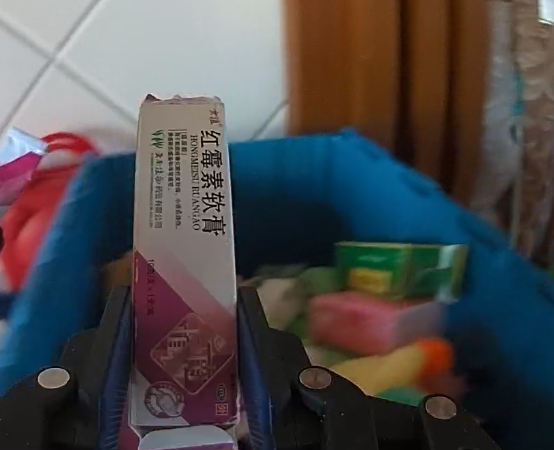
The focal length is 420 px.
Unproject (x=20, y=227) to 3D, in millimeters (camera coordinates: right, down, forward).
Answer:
(-415, 11, 600)

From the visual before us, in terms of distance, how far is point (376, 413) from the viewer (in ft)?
0.257

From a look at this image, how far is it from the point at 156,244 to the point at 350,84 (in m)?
0.732

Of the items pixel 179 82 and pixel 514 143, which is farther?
pixel 514 143

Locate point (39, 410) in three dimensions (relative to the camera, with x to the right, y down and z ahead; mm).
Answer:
(-39, 33, 59)

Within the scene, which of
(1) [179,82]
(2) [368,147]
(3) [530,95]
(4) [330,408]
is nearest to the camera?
(4) [330,408]

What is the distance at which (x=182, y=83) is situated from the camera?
74.9 centimetres

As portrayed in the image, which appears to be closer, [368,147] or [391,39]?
[368,147]

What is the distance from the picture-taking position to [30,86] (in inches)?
25.05

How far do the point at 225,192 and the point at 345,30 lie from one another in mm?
708

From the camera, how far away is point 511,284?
31.7cm

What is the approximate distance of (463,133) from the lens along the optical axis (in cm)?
88.1

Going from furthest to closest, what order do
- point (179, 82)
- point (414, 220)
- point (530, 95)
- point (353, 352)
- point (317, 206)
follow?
point (530, 95) → point (179, 82) → point (317, 206) → point (414, 220) → point (353, 352)

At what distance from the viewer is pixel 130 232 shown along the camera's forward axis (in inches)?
23.75

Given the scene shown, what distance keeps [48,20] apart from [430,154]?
2.641ft

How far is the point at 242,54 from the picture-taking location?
30.28 inches

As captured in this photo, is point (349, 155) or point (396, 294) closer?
point (396, 294)

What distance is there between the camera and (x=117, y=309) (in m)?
0.095

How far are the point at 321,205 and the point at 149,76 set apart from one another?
390 mm

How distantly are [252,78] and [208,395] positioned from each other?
30.40 inches

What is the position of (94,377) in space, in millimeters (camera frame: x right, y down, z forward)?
(-34, 31, 73)

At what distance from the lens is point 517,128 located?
92.2cm

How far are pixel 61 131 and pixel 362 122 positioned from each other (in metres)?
0.573
